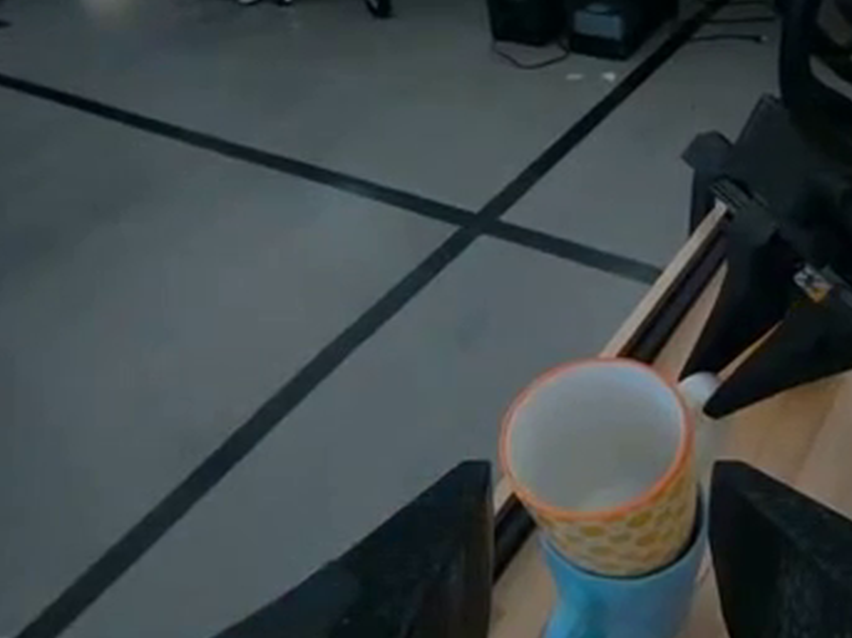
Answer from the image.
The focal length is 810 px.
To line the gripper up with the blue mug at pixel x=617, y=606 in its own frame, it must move 19.0 centimetres down.
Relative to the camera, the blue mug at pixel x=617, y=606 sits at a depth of 39.3 centimetres.
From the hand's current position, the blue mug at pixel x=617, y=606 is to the right.
